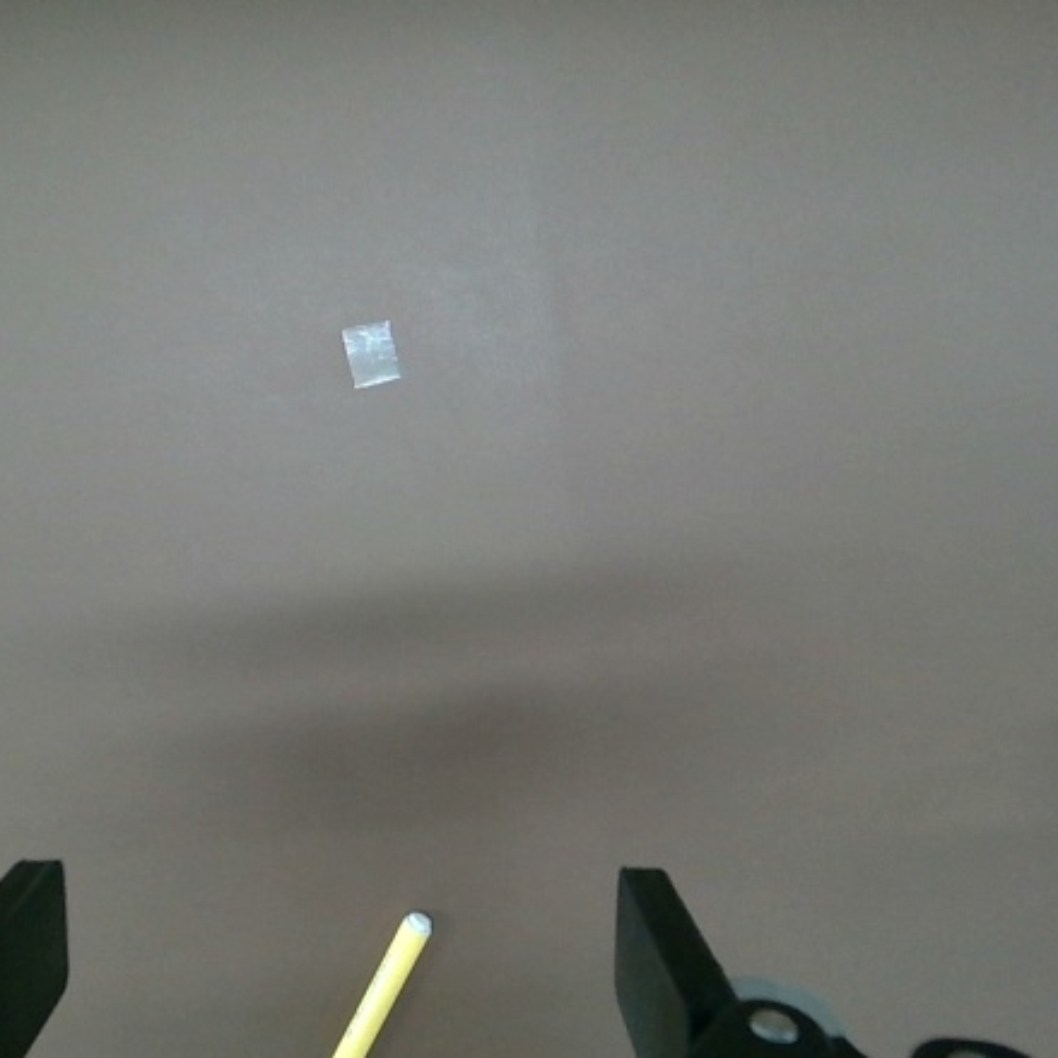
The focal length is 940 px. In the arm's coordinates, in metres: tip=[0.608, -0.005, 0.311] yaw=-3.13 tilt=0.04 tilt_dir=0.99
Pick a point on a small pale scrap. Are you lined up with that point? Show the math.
Small pale scrap: pixel (372, 343)
Going straight down, the gripper lands at: (398, 577)
Offset right in the image ≈ -0.011 m
Offset up in the image ≈ 0.119 m
Image right, in the arm's axes = (cos(yaw), sin(yaw)) = (cos(-3.13), sin(-3.13)) = (-1.000, -0.012)
Image up, in the arm's axes = (-sin(yaw), cos(yaw)) = (0.012, -1.000)
Move = offset right * image right + offset up * image up = -0.011 * (-1.000, -0.012) + 0.119 * (0.012, -1.000) = (0.012, -0.119) m
Goal = tip + move = (0.608, -0.005) + (0.012, -0.119) = (0.620, -0.124) m
Distance to move = sqrt(0.012^2 + (-0.119)^2) = 0.120 m
Lined up (within 0.02 m)? 0.120 >= 0.02, so no
